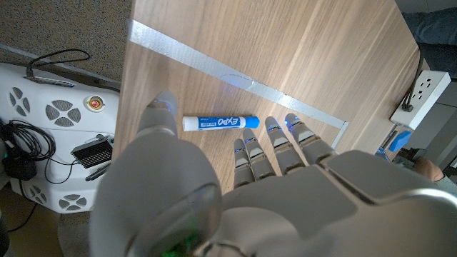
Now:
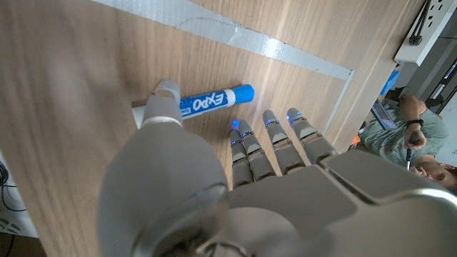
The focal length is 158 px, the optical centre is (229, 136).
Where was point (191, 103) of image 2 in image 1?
[217, 120]
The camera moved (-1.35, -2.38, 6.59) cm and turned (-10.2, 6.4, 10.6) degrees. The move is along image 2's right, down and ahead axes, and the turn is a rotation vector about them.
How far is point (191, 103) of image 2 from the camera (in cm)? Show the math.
In image 1: (217, 120)
Lens distortion: small
With the camera's turn undone = (217, 120) rotated by (10.2, -6.4, -10.6) degrees = (193, 95)
Shift in y = 95 - 103 = -8 px, too small to triangulate
Estimated depth: about 12.3 cm
